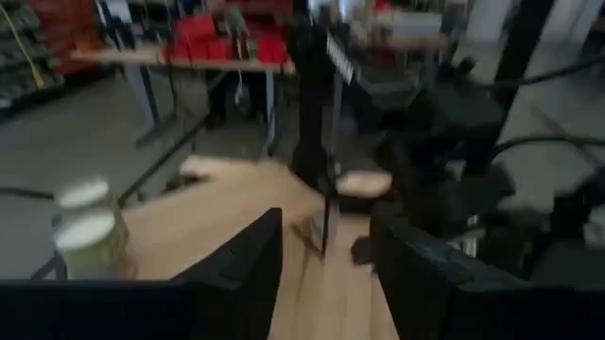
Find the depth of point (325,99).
23.4 in
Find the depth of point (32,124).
121.1 in
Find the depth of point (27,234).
73.0 in
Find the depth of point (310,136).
25.3 in
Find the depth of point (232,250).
2.8 in
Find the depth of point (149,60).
90.0 in
